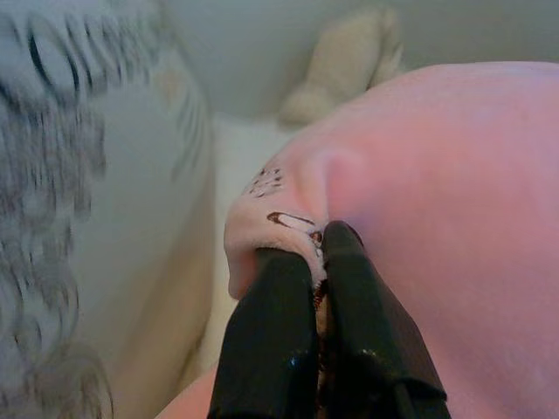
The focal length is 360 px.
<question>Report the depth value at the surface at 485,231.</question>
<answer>Around 0.093 meters.</answer>
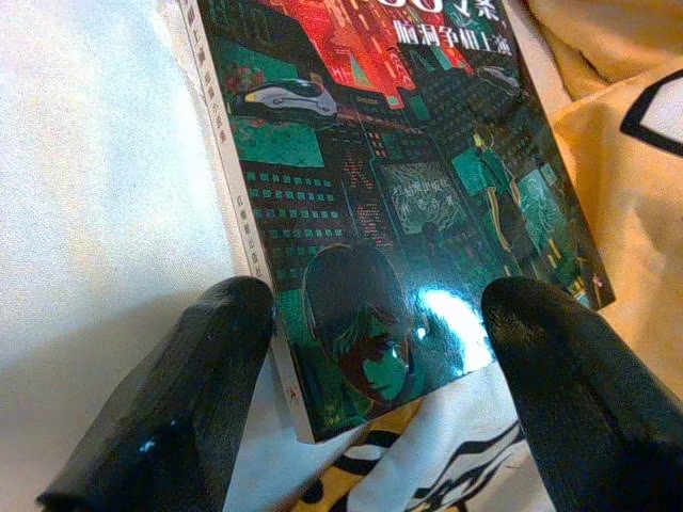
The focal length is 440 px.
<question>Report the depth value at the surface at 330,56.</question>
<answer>Around 0.130 meters.</answer>
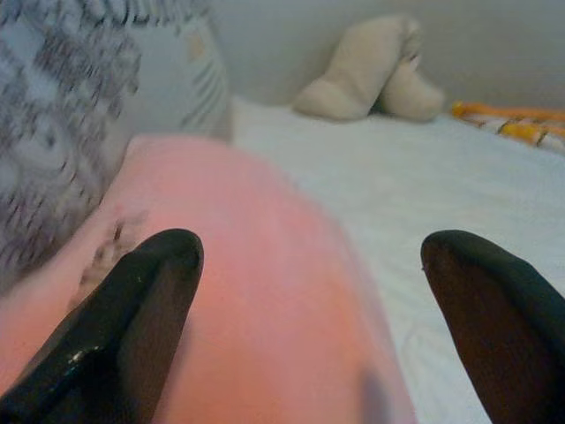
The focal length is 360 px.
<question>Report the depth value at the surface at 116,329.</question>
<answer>Around 0.061 meters.</answer>
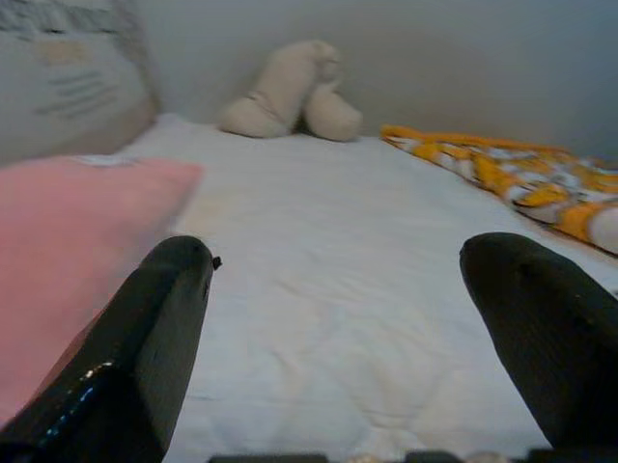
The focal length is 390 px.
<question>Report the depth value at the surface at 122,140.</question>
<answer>Around 0.991 meters.</answer>
